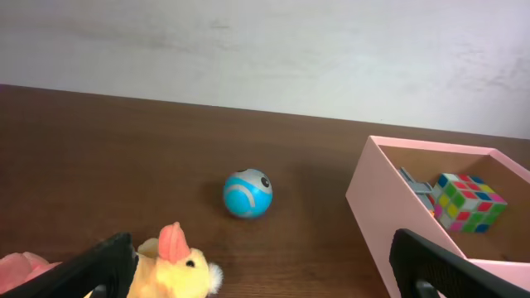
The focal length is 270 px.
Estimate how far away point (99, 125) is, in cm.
46.8
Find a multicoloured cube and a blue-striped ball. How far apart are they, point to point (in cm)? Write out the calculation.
Multicoloured cube: pixel (469, 206), depth: about 33.6 cm
Blue-striped ball: pixel (247, 194), depth: about 29.7 cm
Offset in the image plane: about 28.0 cm
Depth offset = 33.6 - 29.7 = 3.9 cm
Distance = sqrt(offset in the image plane^2 + depth offset^2) = sqrt(28.0^2 + 3.9^2) = 28.3 cm
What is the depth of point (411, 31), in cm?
56.3
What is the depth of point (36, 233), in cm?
27.1
